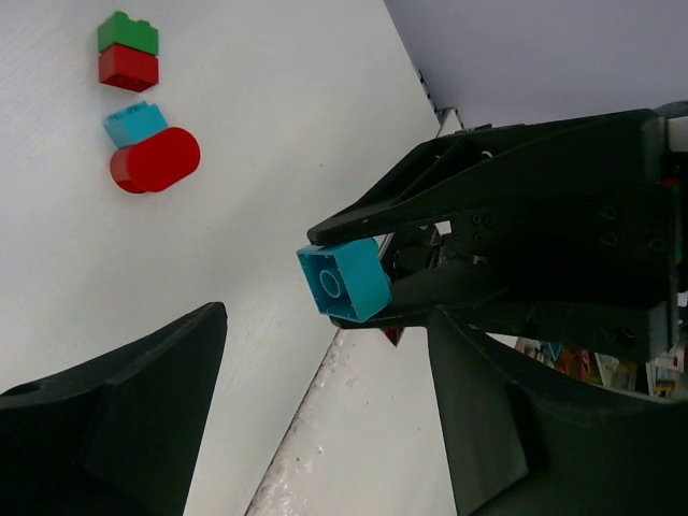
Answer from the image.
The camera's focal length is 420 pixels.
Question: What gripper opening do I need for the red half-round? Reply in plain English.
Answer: I'd put it at 3.7cm.

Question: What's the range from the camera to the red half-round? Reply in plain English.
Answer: Somewhere near 31.6cm.

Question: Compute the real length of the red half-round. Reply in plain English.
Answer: Around 6.8cm, longest side.

